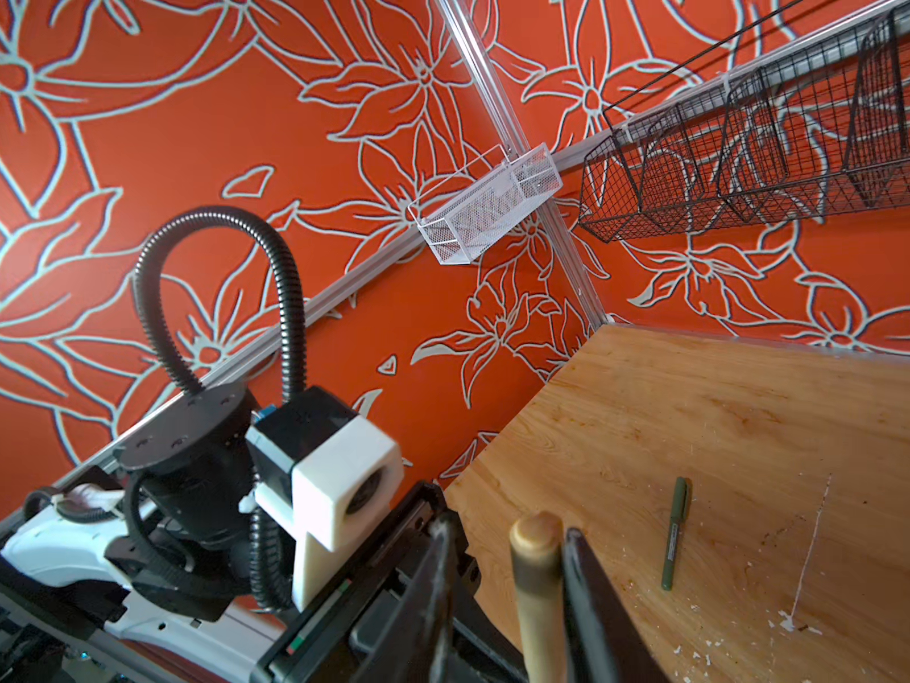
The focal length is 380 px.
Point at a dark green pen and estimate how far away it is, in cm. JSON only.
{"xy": [682, 482], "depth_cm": 52.1}
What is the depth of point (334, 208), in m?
0.69
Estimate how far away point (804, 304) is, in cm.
59.4
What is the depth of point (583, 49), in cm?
61.3
